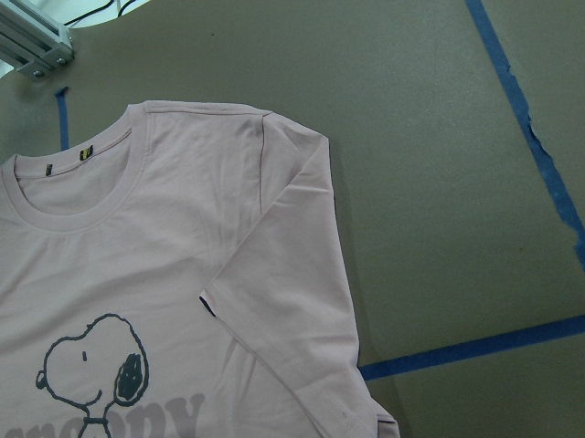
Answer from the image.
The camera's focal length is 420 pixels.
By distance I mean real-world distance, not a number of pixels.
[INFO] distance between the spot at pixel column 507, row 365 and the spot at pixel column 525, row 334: 2.2cm
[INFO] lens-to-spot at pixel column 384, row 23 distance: 34.5cm
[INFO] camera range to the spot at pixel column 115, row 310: 36.7cm
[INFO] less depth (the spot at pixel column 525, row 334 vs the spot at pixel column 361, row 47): the spot at pixel column 525, row 334
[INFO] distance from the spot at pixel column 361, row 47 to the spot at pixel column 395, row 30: 2.9cm
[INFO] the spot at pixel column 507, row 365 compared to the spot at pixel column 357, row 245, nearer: the spot at pixel column 507, row 365
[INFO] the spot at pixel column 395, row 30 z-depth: 34.0cm
